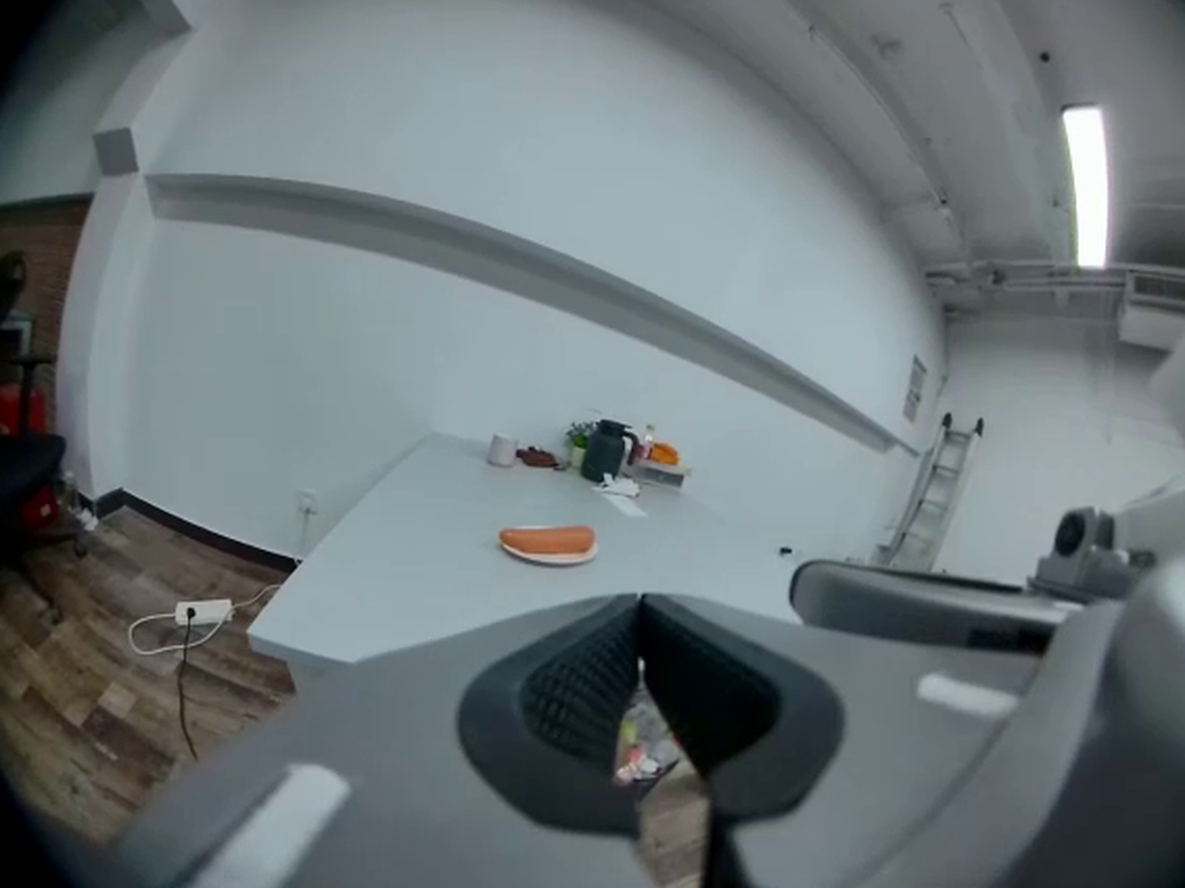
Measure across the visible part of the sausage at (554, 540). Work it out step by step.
Real span ≈ 15.6 cm
Edge pixels: (502, 540), (594, 540)
Span in pixels = 594 - 502 = 92 px
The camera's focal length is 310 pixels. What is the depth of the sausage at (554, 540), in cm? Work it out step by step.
Depth = focal length · real span / span in pixels = 310 · 15.6 / 92 = 52.6 cm
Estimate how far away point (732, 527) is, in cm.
96.3
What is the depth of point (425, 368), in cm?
97.6
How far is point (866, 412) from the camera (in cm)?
186.6
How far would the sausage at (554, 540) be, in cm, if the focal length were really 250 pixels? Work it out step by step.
Depth = focal length · real span / span in pixels = 250 · 15.6 / 92 = 42.4 cm
